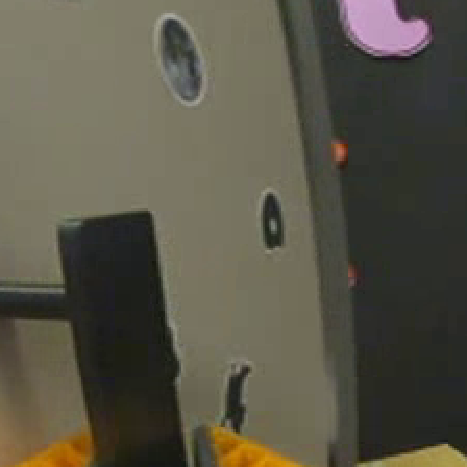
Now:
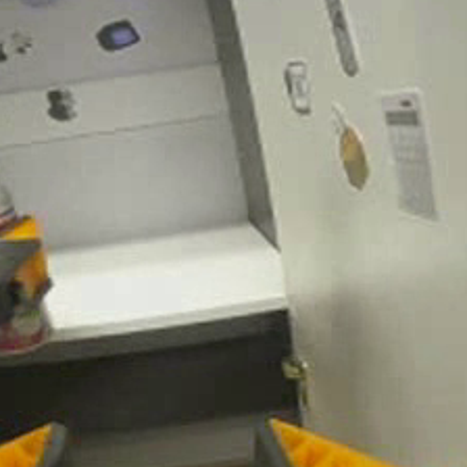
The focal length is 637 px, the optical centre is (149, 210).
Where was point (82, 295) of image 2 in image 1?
hidden
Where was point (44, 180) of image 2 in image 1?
hidden
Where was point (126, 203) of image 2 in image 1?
hidden
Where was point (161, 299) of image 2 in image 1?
hidden
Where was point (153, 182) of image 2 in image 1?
hidden
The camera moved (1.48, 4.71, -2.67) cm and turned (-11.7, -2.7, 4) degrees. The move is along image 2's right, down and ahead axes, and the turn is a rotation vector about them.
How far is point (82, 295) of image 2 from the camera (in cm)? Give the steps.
Match in image 1: hidden, so can't triangulate
Estimated depth ≈ 69.5 cm
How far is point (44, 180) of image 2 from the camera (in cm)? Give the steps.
Match in image 1: hidden, so can't triangulate
Estimated depth ≈ 91.0 cm
